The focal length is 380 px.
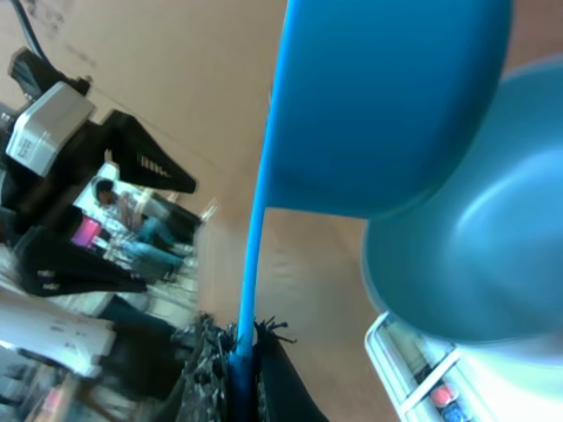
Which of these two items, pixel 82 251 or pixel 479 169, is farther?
pixel 479 169

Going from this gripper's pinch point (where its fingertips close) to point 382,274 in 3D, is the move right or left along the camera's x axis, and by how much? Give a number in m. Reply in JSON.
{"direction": "right", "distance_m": 0.076}

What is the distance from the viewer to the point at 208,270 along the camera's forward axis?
857mm

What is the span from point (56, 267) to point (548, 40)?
0.48 m

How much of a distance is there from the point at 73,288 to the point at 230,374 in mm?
225

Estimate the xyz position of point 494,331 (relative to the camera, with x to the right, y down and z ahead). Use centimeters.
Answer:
(13.0, 7.4, 24.3)

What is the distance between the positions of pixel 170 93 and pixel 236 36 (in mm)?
205

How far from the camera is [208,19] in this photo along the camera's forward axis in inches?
32.78

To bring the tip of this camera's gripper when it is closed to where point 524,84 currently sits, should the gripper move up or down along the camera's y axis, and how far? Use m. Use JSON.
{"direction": "up", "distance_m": 0.109}

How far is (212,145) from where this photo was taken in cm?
100.3

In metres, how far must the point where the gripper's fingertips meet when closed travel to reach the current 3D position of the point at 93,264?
0.18

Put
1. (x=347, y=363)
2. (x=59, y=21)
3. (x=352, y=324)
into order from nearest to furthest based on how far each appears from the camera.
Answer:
(x=347, y=363) < (x=352, y=324) < (x=59, y=21)

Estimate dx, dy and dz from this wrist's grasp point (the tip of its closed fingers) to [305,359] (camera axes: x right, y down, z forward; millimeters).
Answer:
(34, 131, 331)

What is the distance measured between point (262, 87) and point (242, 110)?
0.08 meters

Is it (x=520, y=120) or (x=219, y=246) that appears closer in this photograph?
(x=520, y=120)

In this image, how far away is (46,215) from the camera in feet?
0.81

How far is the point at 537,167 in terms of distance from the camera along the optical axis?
26.4cm

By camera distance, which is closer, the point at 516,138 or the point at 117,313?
the point at 516,138

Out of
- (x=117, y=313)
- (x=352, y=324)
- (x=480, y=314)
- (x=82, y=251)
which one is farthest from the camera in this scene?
(x=117, y=313)

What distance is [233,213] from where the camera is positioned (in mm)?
924

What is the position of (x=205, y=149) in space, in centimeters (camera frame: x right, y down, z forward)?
(-20.3, -16.4, 100.4)

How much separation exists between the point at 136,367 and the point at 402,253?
0.40 metres

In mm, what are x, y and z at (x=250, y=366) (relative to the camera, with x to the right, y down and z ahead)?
(-6, 30, 73)

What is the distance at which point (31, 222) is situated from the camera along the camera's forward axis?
235 millimetres

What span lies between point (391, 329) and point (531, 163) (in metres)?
0.17

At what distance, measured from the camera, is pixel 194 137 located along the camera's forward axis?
0.98m

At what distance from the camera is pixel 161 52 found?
84.8 cm
